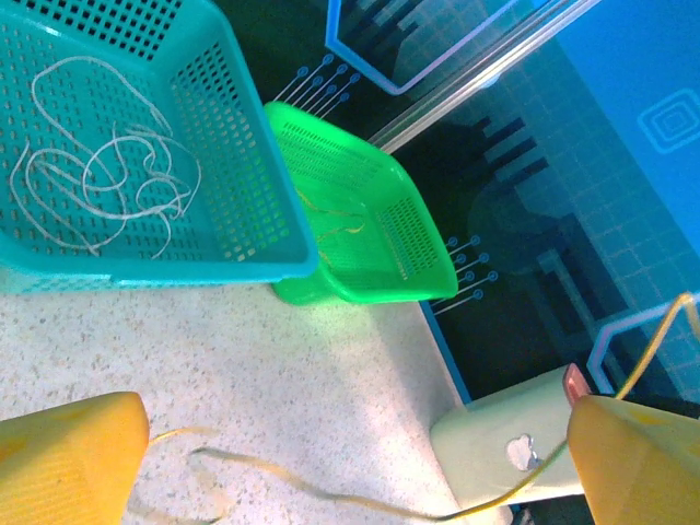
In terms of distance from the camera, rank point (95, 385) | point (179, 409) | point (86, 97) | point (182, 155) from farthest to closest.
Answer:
point (182, 155), point (86, 97), point (179, 409), point (95, 385)

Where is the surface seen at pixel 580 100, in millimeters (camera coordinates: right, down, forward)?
(381, -267, 697)

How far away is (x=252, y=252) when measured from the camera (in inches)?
16.70

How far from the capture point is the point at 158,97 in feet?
1.586

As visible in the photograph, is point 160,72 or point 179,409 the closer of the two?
point 179,409

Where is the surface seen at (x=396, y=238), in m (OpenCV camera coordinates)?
(0.083, -0.041, 0.760)

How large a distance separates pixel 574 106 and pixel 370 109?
0.351 m

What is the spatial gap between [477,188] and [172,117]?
0.540 m

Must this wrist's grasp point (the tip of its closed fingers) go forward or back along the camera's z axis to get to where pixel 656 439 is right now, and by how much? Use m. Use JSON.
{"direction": "back", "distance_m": 0.023}

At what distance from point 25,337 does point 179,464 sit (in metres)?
0.141

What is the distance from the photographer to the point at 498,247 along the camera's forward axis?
2.522ft

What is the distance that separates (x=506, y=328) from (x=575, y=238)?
191 millimetres

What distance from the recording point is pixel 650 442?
69 mm

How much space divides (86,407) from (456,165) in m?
0.808

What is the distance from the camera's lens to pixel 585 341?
68.4 cm

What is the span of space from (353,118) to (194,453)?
0.647m

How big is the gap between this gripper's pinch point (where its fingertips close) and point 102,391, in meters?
0.281

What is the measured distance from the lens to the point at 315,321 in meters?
0.527

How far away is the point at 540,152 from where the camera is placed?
731 mm

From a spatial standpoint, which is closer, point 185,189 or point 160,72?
point 185,189

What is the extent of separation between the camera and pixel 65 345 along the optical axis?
0.979 feet

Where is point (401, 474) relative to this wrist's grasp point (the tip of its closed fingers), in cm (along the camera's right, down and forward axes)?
(6.2, 22.4, 42.2)

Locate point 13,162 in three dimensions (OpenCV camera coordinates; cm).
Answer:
(-25.9, -7.7, 32.4)

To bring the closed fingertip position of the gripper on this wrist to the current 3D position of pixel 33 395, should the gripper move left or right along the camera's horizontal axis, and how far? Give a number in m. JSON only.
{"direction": "left", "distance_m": 0.205}

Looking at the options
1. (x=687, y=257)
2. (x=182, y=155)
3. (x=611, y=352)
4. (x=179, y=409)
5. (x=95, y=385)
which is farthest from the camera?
(x=611, y=352)

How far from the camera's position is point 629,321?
25.66 inches

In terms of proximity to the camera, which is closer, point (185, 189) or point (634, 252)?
point (185, 189)
